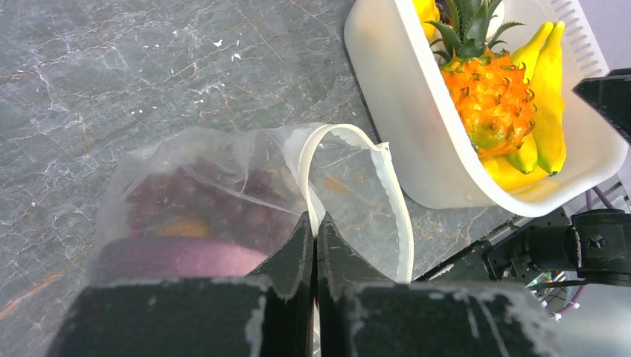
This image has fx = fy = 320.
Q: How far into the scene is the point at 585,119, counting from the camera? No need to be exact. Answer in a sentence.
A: The point at 585,119 is at a depth of 0.40m.
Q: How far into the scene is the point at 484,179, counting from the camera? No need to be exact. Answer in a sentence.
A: The point at 484,179 is at a depth of 0.28m.
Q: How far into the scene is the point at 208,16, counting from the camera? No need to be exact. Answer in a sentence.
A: The point at 208,16 is at a depth of 0.37m.
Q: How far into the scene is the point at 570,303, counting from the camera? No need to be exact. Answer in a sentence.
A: The point at 570,303 is at a depth of 0.49m.
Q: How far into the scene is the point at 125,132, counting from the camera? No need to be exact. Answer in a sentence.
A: The point at 125,132 is at a depth of 0.31m.
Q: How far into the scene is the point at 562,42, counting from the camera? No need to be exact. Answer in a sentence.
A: The point at 562,42 is at a depth of 0.41m.
